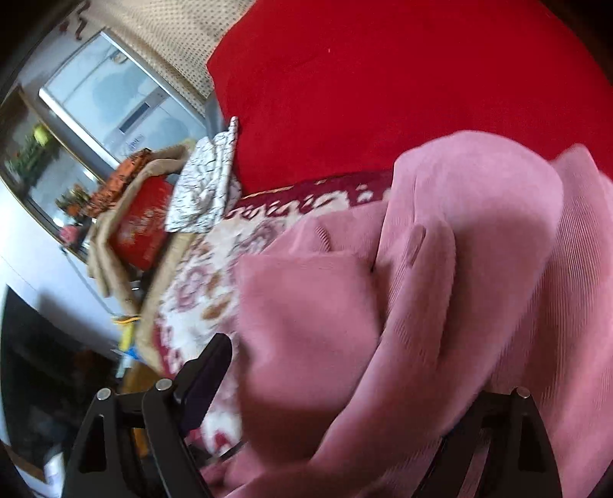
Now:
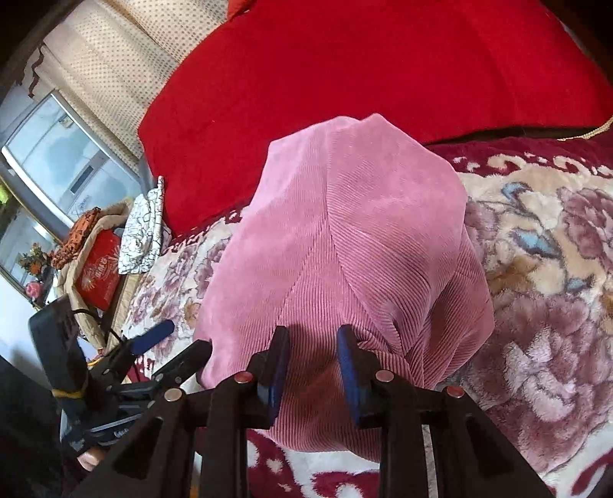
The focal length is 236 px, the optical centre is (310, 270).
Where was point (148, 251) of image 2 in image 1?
[207, 209]
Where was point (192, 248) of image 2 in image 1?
[277, 225]
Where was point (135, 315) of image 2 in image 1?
[181, 295]
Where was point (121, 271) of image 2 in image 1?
[169, 228]
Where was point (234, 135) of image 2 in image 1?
[364, 73]
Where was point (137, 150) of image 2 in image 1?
[205, 89]
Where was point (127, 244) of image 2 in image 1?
[180, 197]
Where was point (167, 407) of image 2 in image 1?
on the gripper
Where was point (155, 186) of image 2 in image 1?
[226, 129]
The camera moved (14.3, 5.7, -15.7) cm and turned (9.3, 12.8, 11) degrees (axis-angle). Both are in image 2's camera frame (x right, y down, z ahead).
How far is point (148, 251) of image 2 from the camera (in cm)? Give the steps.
Match in image 1: (207, 209)
Lens distortion: too large to triangulate
Depth by eye: about 67.9 cm
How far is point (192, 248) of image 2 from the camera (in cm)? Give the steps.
Match in image 1: (277, 225)
Lens distortion: too large to triangulate
Depth by eye: about 52.4 cm
